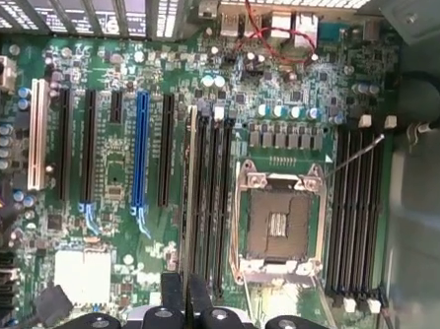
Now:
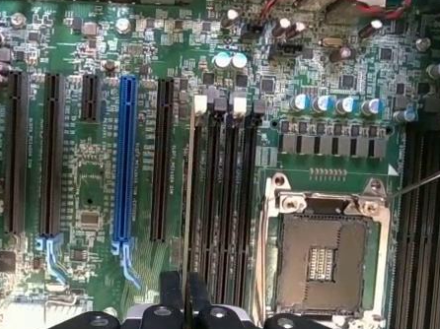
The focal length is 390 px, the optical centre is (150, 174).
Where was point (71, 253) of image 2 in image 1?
[101, 216]
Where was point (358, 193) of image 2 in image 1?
[304, 174]
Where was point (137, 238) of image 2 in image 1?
[148, 205]
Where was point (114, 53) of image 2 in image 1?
[133, 76]
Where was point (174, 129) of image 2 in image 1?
[174, 129]
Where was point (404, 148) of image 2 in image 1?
[337, 142]
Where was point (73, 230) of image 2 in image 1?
[103, 200]
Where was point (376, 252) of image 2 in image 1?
[317, 216]
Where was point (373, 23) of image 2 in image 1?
[312, 56]
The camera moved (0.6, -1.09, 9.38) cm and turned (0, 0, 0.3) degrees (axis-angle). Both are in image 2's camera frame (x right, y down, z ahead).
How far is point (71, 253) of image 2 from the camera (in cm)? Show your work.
In image 1: (101, 216)
Lens distortion: small
Corrected for the turn = (101, 216) rotated by (0, 0, -0.3) degrees = (101, 216)
Shift in y = 216 − 253 = -37 px
Pixels from centre = 216 − 174 = 42 px
Depth = (focal length × move down − pixels from centre × move ahead) / shift = (390 × (-1.09) − 42 × 9.38) / (-37) = (-425.1 − 393.96) / (-37) = -819.06 / (-37) = 22.1 cm
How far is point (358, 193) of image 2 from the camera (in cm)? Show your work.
In image 1: (304, 174)
Lens distortion: small
Corrected for the turn = (304, 174) rotated by (0, 0, -0.3) degrees = (304, 173)
Shift in x = 304 − 358 = -54 px
Pixels from centre = 304 − 150 = 154 px
Depth = (focal length × move right − pixels from centre × move ahead) / shift = (390 × 0.6 − 154 × 9.38) / (-54) = (234 − 1444.52) / (-54) = -1210.52 / (-54) = 22.4 cm
